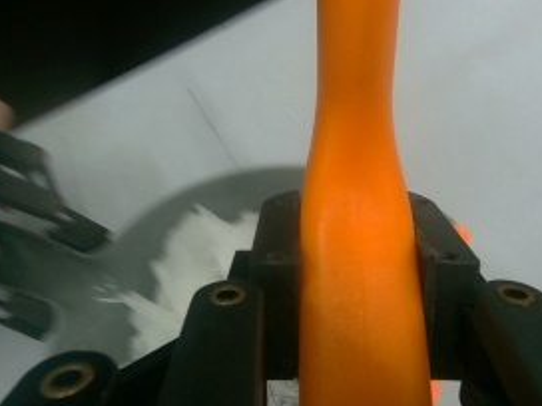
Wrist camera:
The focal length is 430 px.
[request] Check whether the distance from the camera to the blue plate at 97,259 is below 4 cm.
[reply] There isn't a blue plate in this view.
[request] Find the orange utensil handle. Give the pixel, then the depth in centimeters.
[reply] 361,263, 7.8 cm
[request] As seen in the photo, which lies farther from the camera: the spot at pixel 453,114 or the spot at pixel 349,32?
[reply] The spot at pixel 453,114
